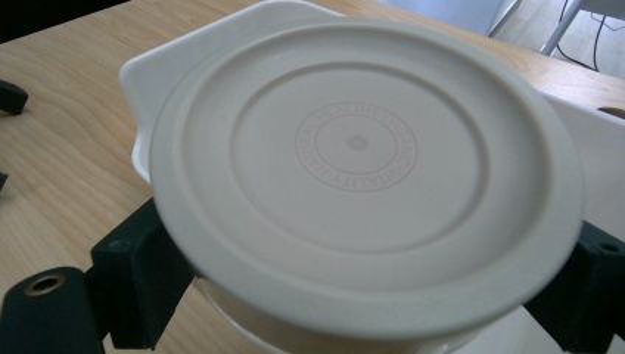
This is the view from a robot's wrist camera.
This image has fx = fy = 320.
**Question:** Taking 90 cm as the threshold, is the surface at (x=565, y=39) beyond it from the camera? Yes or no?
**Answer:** yes

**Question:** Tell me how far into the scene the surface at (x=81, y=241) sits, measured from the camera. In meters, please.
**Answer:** 0.195 m

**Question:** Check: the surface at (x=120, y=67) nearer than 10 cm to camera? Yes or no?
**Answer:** no

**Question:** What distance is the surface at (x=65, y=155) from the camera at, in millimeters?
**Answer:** 239 mm

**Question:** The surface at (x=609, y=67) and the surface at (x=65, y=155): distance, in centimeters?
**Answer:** 183.0 cm

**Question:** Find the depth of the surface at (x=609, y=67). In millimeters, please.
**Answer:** 1313 mm

